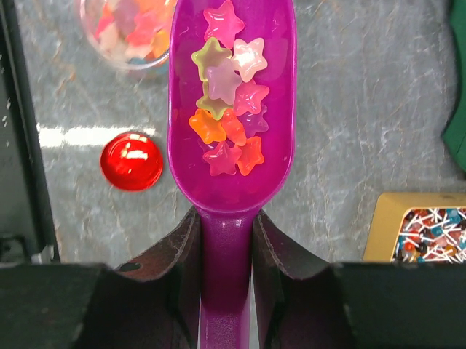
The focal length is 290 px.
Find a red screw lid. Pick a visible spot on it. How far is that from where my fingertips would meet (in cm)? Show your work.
Where the fingertips would meet: at (228, 215), depth ≈ 14.9 cm
Red screw lid: at (132, 160), depth ≈ 31.1 cm
Forward = object depth − fingertip depth = 31.1 − 14.9 = 16.2 cm
Right of the fingertips ≈ -10.7 cm
Down from the fingertips ≈ -3.7 cm
Total distance = √(forward² + right² + down²) = √(16.2² + (-10.7)² + (-3.7)²) = 19.8 cm
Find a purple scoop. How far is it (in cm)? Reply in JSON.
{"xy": [227, 200], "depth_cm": 11.8}
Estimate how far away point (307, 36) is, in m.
0.307
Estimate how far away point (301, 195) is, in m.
0.367
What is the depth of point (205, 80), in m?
0.115
